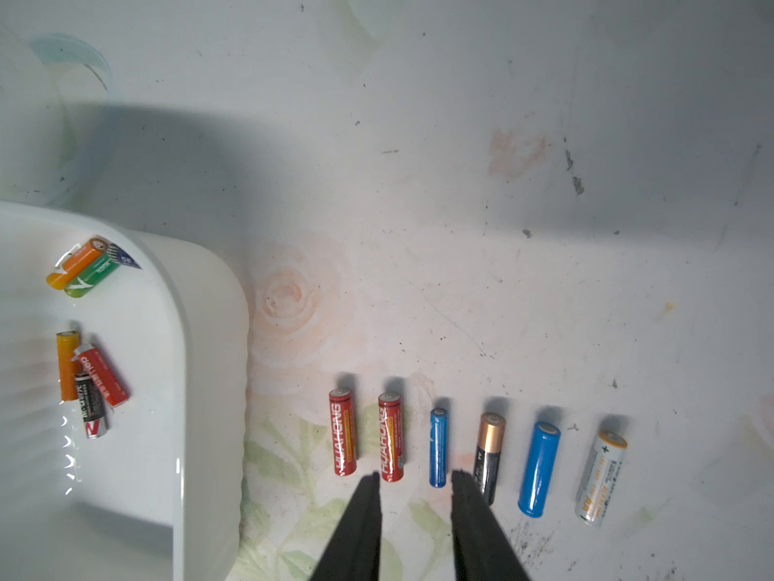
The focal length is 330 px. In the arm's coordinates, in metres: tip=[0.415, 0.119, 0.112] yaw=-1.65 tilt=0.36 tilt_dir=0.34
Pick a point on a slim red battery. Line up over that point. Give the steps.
Slim red battery: pixel (389, 400)
Going straight down, the gripper lands at: (431, 366)
Gap right in the image: about -0.023 m
Gap up in the image: about -0.017 m
Image right, in the arm's axes = (cos(yaw), sin(yaw)) = (cos(-1.65), sin(-1.65)) = (-0.079, -0.997)
Image up, in the arm's axes = (-sin(yaw), cos(yaw)) = (0.997, -0.079)
Move = gap right * image right + gap up * image up = -0.023 * (-0.079, -0.997) + (-0.017) * (0.997, -0.079) = (-0.015, 0.024) m
Target = tip + move = (0.415, 0.119) + (-0.015, 0.024) = (0.400, 0.143) m
Length of the move = sqrt((-0.015)^2 + 0.024^2) = 0.028 m
Lined up to begin with (within 0.02 m)? 0.028 >= 0.02, so no
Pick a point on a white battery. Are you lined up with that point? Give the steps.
White battery: pixel (608, 451)
Going straight down, the gripper lands at: (431, 366)
Gap right in the image: about 0.096 m
Gap up in the image: about -0.035 m
Image right, in the arm's axes = (cos(yaw), sin(yaw)) = (cos(-1.65), sin(-1.65)) = (-0.079, -0.997)
Image up, in the arm's axes = (-sin(yaw), cos(yaw)) = (0.997, -0.079)
Move = gap right * image right + gap up * image up = 0.096 * (-0.079, -0.997) + (-0.035) * (0.997, -0.079) = (-0.042, -0.093) m
Target = tip + move = (0.415, 0.119) + (-0.042, -0.093) = (0.373, 0.026) m
Length of the move = sqrt((-0.042)^2 + (-0.093)^2) = 0.102 m
Lined up (within 0.02 m)? 0.102 >= 0.02, so no
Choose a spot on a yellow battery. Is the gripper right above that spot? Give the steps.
Yellow battery: pixel (66, 340)
Going straight down, the gripper lands at: (431, 366)
Gap right in the image: about -0.237 m
Gap up in the image: about 0.007 m
Image right, in the arm's axes = (cos(yaw), sin(yaw)) = (cos(-1.65), sin(-1.65)) = (-0.079, -0.997)
Image up, in the arm's axes = (-sin(yaw), cos(yaw)) = (0.997, -0.079)
Move = gap right * image right + gap up * image up = -0.237 * (-0.079, -0.997) + 0.007 * (0.997, -0.079) = (0.026, 0.236) m
Target = tip + move = (0.415, 0.119) + (0.026, 0.236) = (0.441, 0.355) m
Length of the move = sqrt(0.026^2 + 0.236^2) = 0.237 m
Lined up (within 0.02 m)? 0.237 >= 0.02, so no
